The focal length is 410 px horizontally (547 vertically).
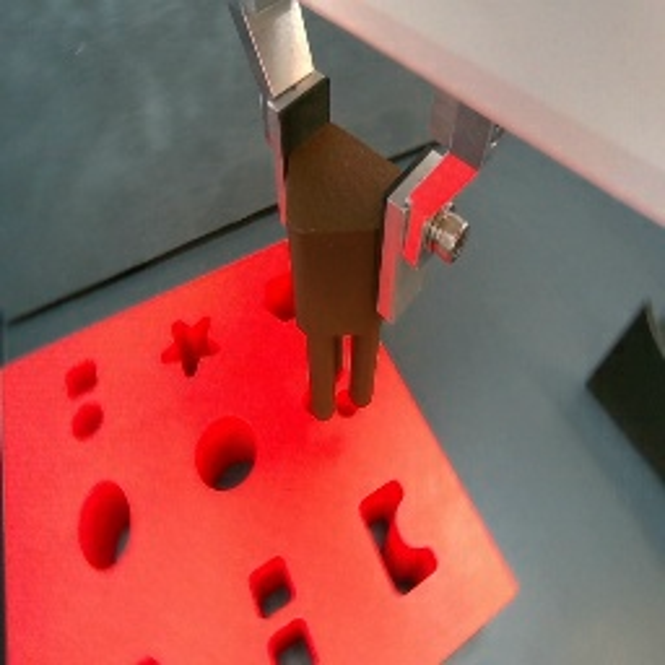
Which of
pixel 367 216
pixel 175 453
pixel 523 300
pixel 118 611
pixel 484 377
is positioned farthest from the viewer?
pixel 523 300

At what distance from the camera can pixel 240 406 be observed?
0.817ft

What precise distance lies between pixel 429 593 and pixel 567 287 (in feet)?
0.882

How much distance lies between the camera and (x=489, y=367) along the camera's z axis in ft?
1.070

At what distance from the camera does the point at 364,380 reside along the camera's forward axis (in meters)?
0.184

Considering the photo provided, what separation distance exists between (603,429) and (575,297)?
100 millimetres

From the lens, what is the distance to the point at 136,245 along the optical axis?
14.10 inches

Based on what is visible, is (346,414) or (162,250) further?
(162,250)

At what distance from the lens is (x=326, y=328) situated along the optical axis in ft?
0.496

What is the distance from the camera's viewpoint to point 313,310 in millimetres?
144

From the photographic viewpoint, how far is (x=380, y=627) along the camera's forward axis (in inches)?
7.68

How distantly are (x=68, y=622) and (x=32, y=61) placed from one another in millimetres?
307

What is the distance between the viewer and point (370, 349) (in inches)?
6.66

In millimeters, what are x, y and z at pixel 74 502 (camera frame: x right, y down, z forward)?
(-137, 70, 219)

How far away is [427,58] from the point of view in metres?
0.077

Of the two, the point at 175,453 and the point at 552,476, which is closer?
the point at 175,453

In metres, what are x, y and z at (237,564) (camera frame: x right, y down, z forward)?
(-0.045, 0.090, 0.207)

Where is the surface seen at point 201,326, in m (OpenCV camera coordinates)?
(-0.086, -0.003, 0.282)

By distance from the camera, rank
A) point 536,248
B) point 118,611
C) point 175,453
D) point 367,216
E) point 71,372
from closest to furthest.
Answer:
point 367,216, point 118,611, point 175,453, point 71,372, point 536,248

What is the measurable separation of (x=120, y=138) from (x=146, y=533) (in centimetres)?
25.5

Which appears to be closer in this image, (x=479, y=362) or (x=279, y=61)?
(x=279, y=61)

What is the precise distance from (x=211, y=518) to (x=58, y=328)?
0.215 m

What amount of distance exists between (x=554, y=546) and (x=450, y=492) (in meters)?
0.095
